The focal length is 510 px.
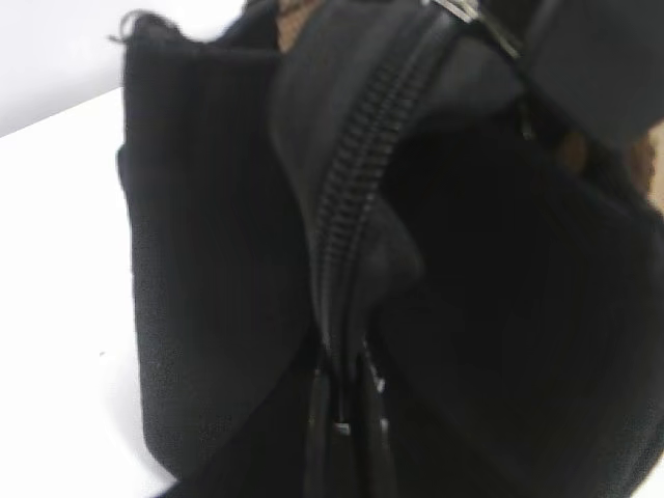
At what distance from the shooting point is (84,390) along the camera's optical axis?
0.222 metres

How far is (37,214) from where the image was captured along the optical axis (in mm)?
278

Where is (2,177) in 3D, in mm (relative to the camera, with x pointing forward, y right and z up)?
(289, -187, 32)

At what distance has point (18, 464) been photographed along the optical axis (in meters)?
0.198

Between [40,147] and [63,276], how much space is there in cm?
9.7

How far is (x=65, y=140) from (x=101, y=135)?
0.020 metres

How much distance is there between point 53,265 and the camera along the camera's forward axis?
0.860 ft

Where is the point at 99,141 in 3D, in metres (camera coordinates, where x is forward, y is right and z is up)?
(0.319, -0.147, 0.058)

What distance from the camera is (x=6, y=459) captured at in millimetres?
198

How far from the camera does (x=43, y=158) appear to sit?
0.995 ft

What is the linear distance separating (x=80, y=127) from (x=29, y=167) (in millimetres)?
43

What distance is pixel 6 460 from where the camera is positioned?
19.8 cm

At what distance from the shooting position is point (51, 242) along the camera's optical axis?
26.9 cm

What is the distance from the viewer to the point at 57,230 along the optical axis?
274 millimetres

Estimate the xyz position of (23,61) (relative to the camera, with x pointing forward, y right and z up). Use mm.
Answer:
(348, -212, 117)
